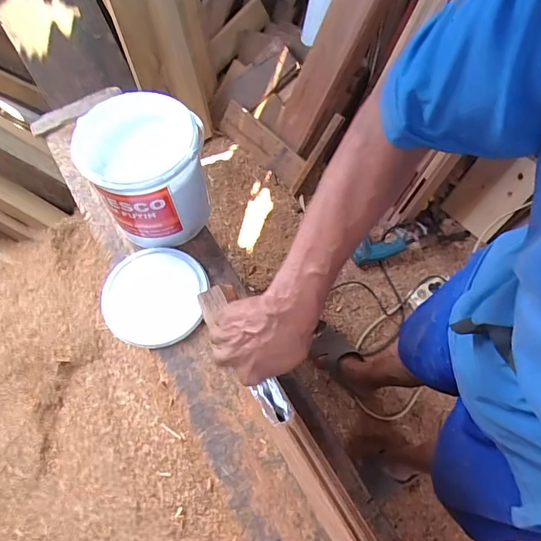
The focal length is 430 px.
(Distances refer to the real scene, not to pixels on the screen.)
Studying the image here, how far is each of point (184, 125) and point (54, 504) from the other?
675mm

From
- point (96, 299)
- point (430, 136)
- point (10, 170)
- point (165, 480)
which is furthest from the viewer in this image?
point (10, 170)

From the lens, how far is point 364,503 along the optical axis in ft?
1.93

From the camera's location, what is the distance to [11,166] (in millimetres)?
1140

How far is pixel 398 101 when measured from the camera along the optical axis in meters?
0.35

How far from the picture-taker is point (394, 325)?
129.6 centimetres

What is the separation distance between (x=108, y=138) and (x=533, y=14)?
57.2 centimetres

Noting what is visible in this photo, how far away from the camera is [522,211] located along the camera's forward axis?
1.31 m

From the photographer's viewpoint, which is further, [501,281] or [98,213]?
[98,213]

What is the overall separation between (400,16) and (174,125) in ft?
3.20

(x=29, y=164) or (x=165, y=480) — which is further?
(x=29, y=164)

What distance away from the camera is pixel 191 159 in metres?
0.61

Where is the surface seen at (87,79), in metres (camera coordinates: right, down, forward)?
(-0.525, -0.546, 1.235)

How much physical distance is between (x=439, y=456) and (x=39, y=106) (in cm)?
140.9

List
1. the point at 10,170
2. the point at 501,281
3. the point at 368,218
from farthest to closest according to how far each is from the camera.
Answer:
the point at 10,170, the point at 501,281, the point at 368,218

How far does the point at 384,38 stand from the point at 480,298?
3.609 ft

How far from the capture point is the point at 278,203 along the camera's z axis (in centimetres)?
144.0

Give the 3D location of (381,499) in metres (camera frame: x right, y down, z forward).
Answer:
(0.278, 0.570, 1.083)

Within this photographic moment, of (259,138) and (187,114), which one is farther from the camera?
(259,138)

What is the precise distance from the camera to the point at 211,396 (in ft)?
2.14

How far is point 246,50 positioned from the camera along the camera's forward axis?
5.086ft

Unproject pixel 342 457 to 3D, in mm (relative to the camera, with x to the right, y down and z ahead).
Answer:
(103, 269, 624)

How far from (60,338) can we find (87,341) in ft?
0.23
